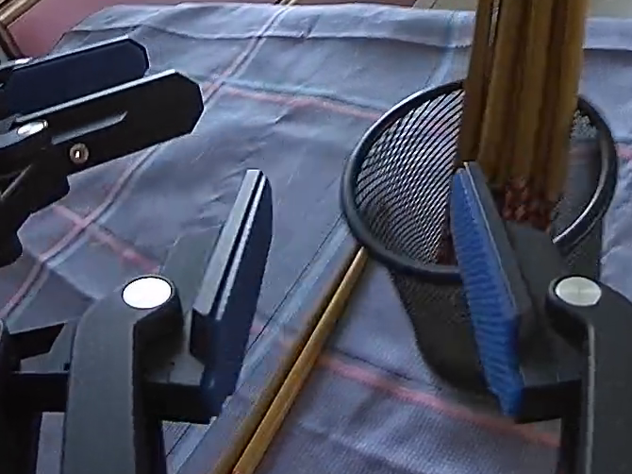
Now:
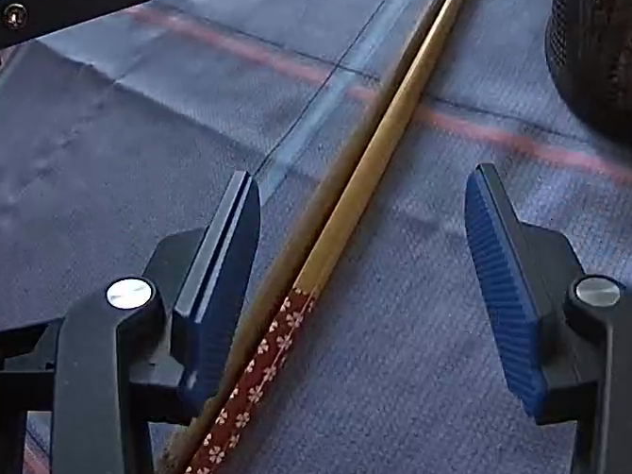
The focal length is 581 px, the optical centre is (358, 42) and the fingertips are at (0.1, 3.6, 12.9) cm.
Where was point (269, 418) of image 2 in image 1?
out of view
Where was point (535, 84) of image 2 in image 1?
[401, 340]
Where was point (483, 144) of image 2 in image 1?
[361, 384]
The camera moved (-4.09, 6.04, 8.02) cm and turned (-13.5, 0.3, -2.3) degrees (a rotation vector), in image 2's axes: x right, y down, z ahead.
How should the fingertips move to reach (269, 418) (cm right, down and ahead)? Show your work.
Match in image 1: out of view, so can't triangulate
Depth by eye ≈ 12.1 cm
Right of the camera ≈ -2.2 cm
Down from the camera ≈ 9.3 cm
From the fingertips = (right, down, depth) - fingertips = (-2.2, 9.3, 12.1) - (0.1, 3.6, 12.9) = (-2.3, 5.7, -0.8) cm
Between the fingers? no
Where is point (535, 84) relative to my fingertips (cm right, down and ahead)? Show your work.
Match in image 1: (401, 340)
Lens distortion: large, but it has little effect on this depth
Without the rotation = (401, 340) rotated by (13.5, -0.3, 2.3) degrees = (386, 184)
Disparity in x = 386 - 535 = -149 px
Pixels from centre = 386 - 358 = 28 px
Depth = (focal length × move right - pixels from centre × move ahead) / disparity = (581 × (-4.09) - 28 × 8.02) / (-149) = (-2376.29 - 224.56) / (-149) = -2600.85 / (-149) = 17.5 cm
Right of the camera ≈ 5.5 cm
Down from the camera ≈ 1.3 cm
From the fingertips = (right, down, depth) - fingertips = (5.5, 1.3, 17.5) - (0.1, 3.6, 12.9) = (5.4, -2.3, 4.6) cm
Between the fingers? no
